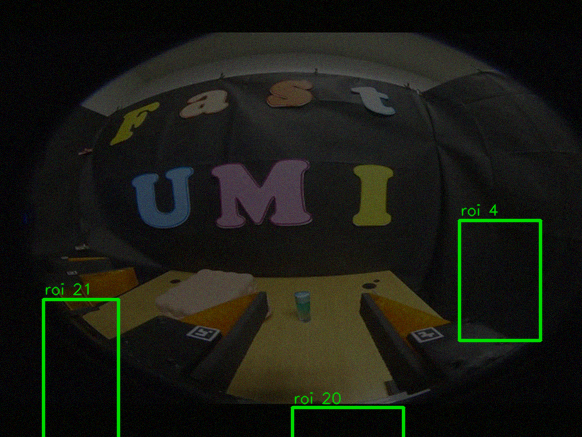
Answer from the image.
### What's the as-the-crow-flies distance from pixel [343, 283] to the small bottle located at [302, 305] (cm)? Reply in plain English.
Between pixel [343, 283] and the small bottle located at [302, 305], the distance is 31.2 cm.

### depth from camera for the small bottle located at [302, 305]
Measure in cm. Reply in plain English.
The small bottle located at [302, 305] sits 41.6 cm from the camera.

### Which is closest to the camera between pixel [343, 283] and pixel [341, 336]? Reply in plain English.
Of the two, pixel [343, 283] and pixel [341, 336], the one nearest the camera is pixel [341, 336].

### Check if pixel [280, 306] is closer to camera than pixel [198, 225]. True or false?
true

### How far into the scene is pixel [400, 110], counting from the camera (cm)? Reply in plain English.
Looking through the camera, pixel [400, 110] is about 55.1 cm away.

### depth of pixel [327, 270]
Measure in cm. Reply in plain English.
Pixel [327, 270] is at a depth of 71.9 cm.

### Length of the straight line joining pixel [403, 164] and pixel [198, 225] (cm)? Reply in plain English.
A string stretched from pixel [403, 164] to pixel [198, 225] would measure 88.7 cm.

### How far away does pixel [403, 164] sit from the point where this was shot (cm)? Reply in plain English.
The camera is separated from pixel [403, 164] by 60.7 cm.

